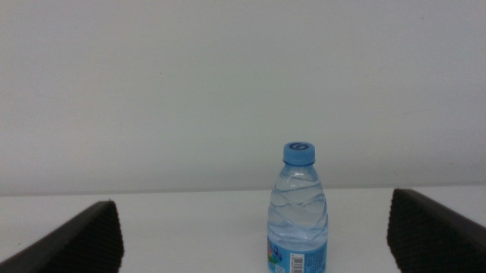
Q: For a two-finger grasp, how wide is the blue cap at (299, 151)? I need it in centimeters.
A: 2.9 centimeters
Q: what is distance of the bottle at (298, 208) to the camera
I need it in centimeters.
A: 33.3 centimeters
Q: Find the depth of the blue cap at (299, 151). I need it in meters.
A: 0.322 meters
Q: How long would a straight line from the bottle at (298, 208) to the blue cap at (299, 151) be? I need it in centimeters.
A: 5.7 centimeters
